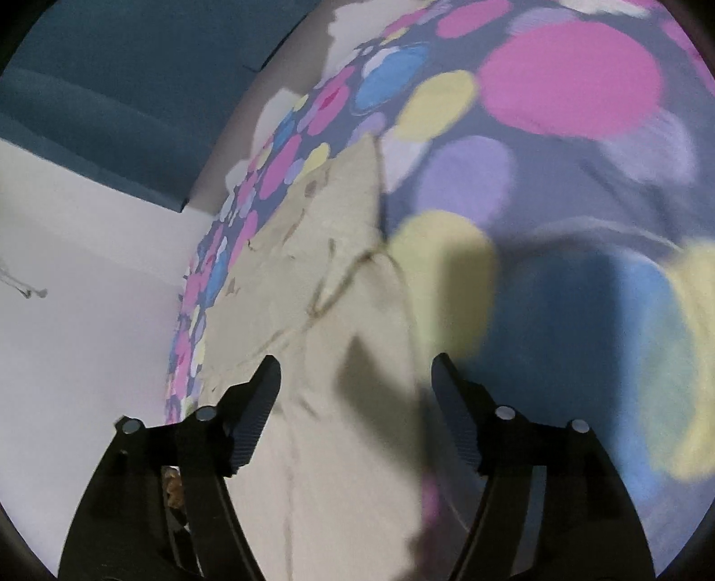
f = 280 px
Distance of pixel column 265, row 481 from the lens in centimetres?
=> Close to 19.2 centimeters.
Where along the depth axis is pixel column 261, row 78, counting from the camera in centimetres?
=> 57.9 centimeters from the camera.
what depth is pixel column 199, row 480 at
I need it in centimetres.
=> About 4.7 centimeters from the camera.
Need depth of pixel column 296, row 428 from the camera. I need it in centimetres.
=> The depth is 18.8 centimeters.
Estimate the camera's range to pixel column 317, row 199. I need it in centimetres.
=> It's about 30.4 centimeters away.
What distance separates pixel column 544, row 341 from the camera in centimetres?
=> The camera is 9.4 centimeters from pixel column 544, row 341.
